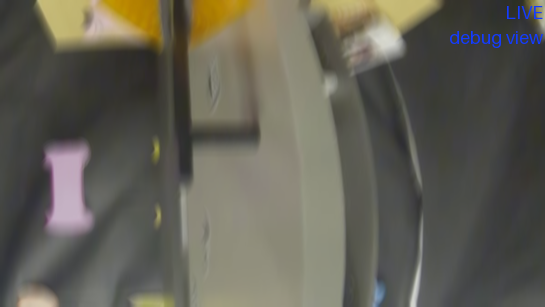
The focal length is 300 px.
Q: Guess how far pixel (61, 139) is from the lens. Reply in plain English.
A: 78.9 cm, roughly.
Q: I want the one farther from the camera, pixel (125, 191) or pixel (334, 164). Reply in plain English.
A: I think pixel (125, 191).
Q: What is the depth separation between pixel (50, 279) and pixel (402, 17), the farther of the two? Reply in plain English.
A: It's 18.3 cm farther away.
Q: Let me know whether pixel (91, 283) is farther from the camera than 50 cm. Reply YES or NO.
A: YES.
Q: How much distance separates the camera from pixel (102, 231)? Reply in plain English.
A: About 80.2 cm.
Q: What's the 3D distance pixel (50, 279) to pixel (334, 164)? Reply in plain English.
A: About 103.4 cm, straight-line.
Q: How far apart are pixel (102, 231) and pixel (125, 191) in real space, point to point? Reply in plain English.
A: Around 17.1 cm.
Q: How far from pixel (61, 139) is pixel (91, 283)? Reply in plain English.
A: It comes to 57.7 cm.
